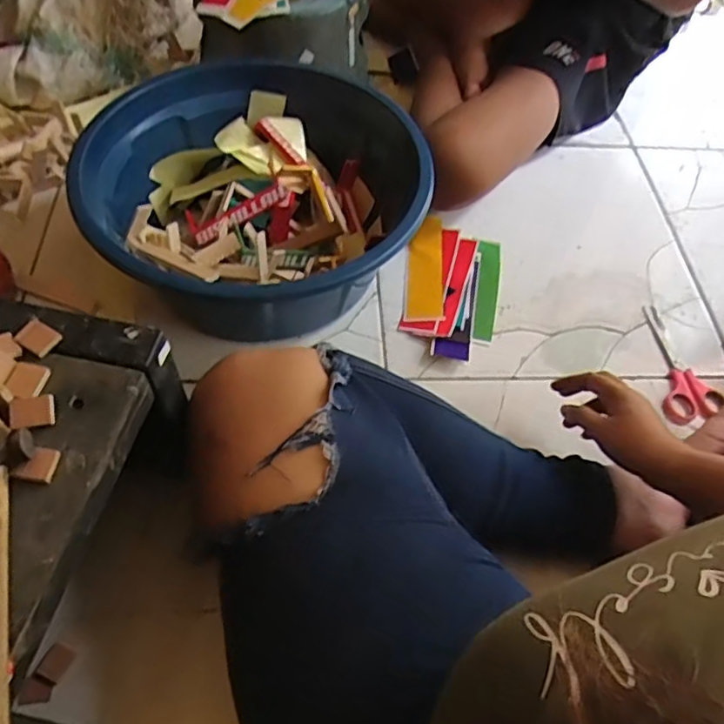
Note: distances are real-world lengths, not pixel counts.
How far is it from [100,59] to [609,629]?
3.088 ft

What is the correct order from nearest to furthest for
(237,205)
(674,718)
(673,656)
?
(674,718), (673,656), (237,205)

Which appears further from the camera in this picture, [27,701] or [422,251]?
[422,251]

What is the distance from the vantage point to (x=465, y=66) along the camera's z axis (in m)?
0.901

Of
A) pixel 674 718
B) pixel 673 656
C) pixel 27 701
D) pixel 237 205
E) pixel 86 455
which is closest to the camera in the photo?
pixel 674 718

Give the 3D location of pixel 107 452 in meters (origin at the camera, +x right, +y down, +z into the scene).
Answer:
(-0.156, 0.055, 0.378)

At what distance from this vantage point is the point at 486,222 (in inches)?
30.47

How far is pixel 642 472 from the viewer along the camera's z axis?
0.508m

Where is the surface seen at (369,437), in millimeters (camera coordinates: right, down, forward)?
(6, 56, 459)

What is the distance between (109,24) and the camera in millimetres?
872

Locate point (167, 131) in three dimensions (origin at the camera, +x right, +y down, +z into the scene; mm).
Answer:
(-225, -267, 714)

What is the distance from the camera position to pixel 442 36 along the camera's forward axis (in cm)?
92.5

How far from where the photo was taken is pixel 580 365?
0.691 m

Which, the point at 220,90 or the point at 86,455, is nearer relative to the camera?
the point at 86,455

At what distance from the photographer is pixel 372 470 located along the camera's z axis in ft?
1.457

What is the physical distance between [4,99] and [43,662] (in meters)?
0.722

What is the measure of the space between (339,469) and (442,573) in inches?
3.88

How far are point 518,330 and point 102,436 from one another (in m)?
0.477

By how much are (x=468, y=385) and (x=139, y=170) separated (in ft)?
1.460

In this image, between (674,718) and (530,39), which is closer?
(674,718)

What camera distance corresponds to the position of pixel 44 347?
1.347 ft

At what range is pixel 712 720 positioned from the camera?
0.142 meters

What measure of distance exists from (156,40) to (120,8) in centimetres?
8.3
